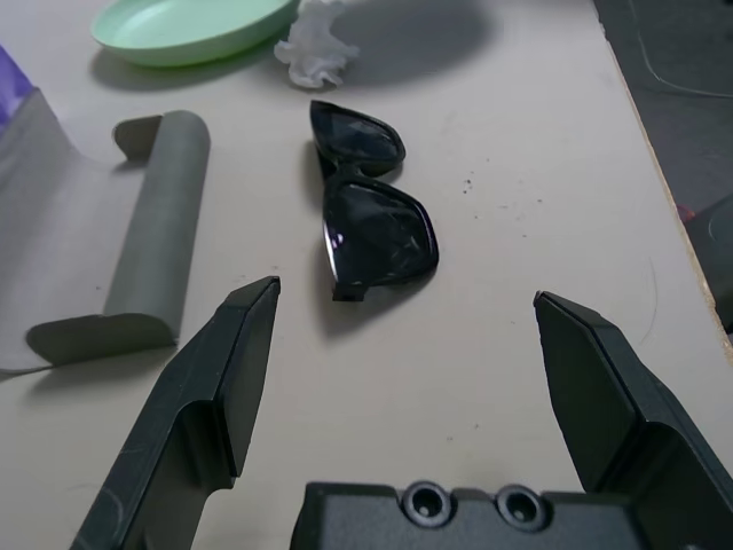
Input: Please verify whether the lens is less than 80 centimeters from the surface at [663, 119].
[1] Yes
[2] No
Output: 2
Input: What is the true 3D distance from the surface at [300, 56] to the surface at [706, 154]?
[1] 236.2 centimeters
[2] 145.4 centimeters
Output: 2
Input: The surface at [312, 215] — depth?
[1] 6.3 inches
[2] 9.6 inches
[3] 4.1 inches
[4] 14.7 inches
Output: 2
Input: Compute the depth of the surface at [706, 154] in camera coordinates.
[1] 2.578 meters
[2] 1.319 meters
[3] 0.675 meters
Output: 2
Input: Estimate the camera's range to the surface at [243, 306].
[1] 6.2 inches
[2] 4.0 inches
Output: 2
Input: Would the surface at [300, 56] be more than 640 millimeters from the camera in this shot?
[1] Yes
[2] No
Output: 2
